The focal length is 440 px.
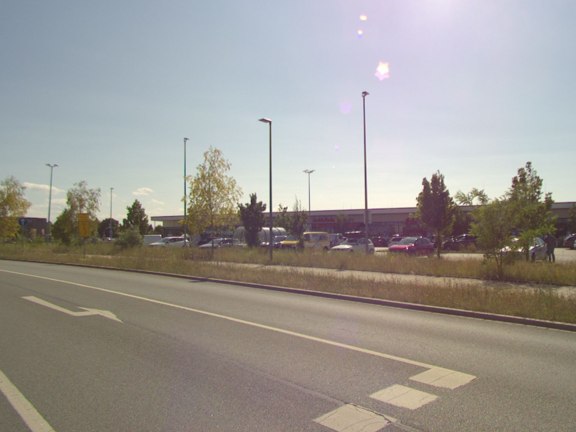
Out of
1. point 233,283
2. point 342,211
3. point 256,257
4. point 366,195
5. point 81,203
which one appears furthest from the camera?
point 342,211

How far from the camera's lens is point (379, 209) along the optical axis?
7261 cm

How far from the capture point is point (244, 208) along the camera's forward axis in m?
34.1

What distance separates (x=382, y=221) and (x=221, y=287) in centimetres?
6587

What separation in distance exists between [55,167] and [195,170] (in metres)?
35.7

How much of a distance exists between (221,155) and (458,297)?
22.2 m

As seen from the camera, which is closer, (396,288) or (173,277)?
(396,288)

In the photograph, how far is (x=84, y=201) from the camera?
1597 inches

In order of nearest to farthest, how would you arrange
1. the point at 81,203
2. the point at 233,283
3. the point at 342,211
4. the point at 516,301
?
1. the point at 516,301
2. the point at 233,283
3. the point at 81,203
4. the point at 342,211

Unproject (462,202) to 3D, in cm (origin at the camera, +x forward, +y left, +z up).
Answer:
(1497, -611, 44)

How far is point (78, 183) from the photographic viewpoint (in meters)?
41.1

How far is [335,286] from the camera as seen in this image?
13301mm

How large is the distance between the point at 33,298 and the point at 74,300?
112 centimetres

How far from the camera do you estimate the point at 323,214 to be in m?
77.1

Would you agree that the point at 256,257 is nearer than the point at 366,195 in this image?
Yes

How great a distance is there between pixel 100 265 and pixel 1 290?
32.1 feet

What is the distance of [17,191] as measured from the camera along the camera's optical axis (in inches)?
2005

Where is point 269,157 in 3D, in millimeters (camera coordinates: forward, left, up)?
(22401, 899, 2882)

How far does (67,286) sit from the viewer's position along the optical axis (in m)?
13.4

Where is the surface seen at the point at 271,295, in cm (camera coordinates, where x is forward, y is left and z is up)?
(1163, 43, -206)

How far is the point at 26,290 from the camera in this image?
12.5 m

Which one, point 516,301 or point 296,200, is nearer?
point 516,301

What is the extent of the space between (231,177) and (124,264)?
10196 mm
